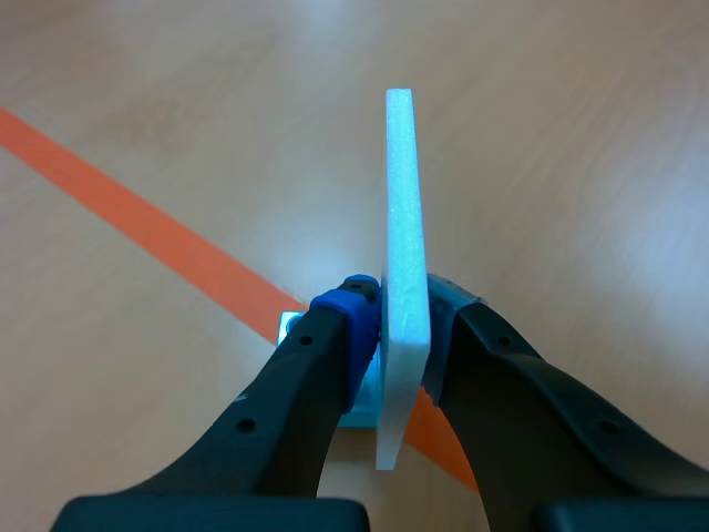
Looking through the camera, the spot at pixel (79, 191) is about 20.3 centimeters away.
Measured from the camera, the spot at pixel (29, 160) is 21.8 centimeters away.
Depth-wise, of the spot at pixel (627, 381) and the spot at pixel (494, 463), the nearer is the spot at pixel (494, 463).
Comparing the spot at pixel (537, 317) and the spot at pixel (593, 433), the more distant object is the spot at pixel (537, 317).
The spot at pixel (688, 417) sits 12.8 centimeters from the camera.
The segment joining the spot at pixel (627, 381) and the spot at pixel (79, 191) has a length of 23.7 centimeters.
